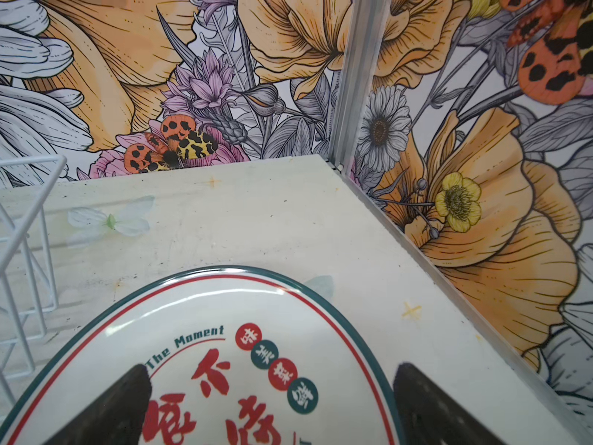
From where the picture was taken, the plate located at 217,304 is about 7.4 inches away.
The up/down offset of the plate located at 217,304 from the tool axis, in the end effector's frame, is 1.6 inches down.
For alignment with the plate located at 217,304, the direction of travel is left.
